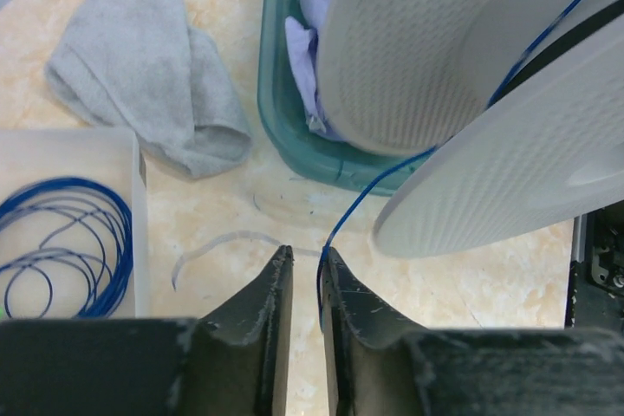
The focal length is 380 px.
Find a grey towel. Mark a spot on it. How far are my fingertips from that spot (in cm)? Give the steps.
Where the fingertips would meet: pixel (306, 256), depth ≈ 14.9 cm
Grey towel: pixel (136, 71), depth ≈ 35.4 cm
Ahead = object depth − fingertip depth = 35.4 − 14.9 = 20.5 cm
Right of the fingertips ≈ -16.2 cm
Down from the fingertips ≈ -14.9 cm
Total distance = √(ahead² + right² + down²) = √(20.5² + (-16.2)² + (-14.9)²) = 30.1 cm
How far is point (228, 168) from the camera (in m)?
0.383
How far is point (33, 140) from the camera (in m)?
0.318
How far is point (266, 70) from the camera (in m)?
0.341
